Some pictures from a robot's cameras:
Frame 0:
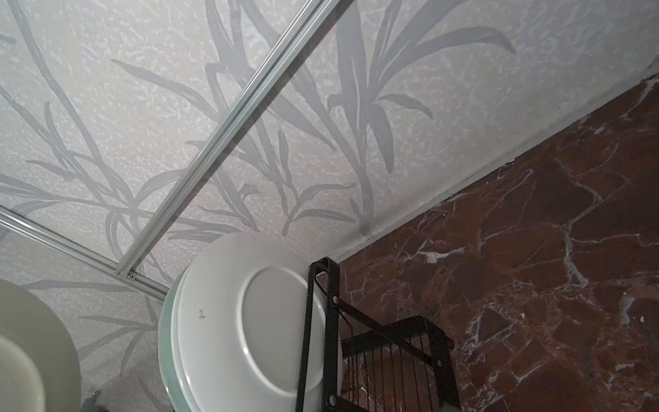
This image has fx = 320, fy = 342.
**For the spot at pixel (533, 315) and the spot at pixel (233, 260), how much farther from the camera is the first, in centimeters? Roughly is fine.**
17 centimeters

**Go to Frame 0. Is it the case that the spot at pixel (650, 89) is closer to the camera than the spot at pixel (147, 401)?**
yes

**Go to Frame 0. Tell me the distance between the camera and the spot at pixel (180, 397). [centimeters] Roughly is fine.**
24 centimeters

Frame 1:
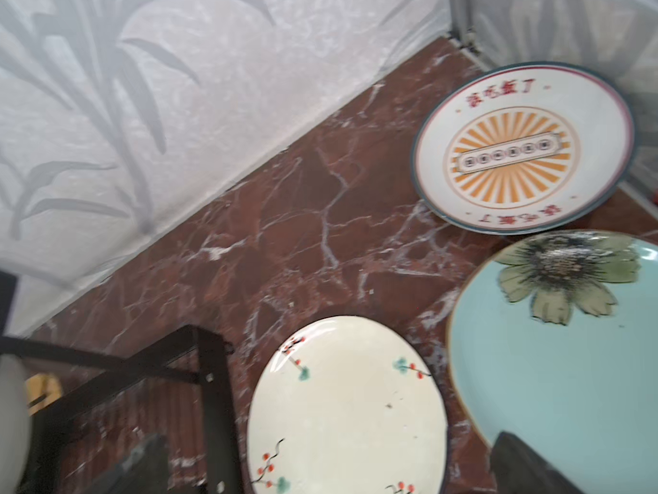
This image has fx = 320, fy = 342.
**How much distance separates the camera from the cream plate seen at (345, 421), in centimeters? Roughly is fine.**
31 centimeters

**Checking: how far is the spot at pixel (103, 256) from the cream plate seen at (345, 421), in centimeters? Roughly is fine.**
55 centimeters

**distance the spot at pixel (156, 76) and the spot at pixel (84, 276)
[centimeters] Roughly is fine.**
41 centimeters

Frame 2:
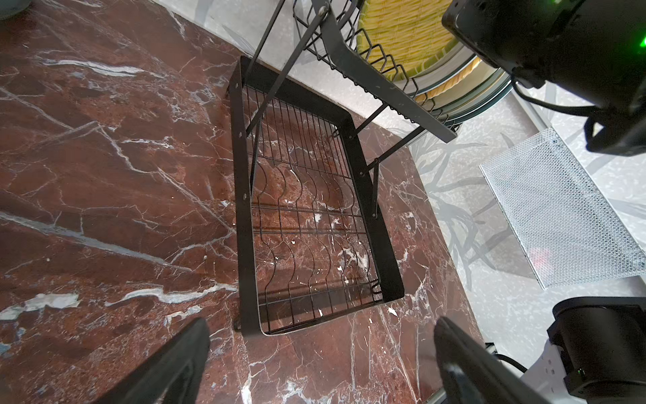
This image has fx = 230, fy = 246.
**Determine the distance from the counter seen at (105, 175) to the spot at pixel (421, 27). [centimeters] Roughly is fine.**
41 centimeters

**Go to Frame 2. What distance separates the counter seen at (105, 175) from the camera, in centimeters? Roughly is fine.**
26 centimeters

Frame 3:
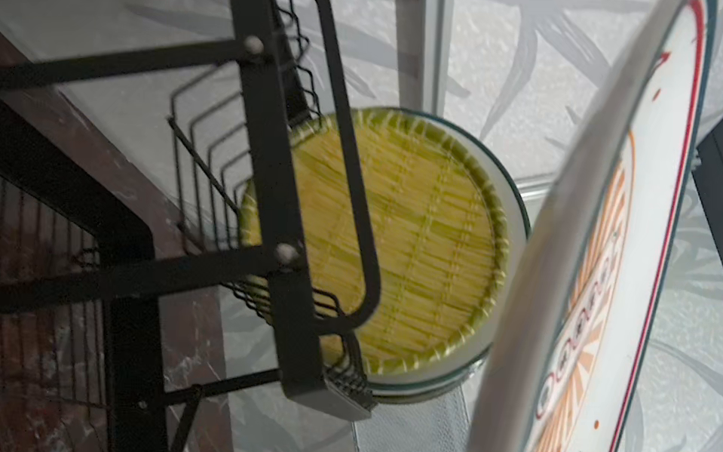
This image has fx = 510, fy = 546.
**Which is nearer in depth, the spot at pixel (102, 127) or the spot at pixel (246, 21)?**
the spot at pixel (246, 21)

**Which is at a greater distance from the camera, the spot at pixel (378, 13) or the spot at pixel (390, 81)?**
the spot at pixel (390, 81)

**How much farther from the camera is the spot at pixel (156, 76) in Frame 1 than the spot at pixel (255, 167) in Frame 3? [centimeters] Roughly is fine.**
20 centimeters

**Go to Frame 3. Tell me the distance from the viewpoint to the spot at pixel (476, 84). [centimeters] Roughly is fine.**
71 centimeters

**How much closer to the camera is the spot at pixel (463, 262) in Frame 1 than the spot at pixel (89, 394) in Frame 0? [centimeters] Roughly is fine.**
29 centimeters

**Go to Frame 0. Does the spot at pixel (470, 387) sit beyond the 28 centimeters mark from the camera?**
yes

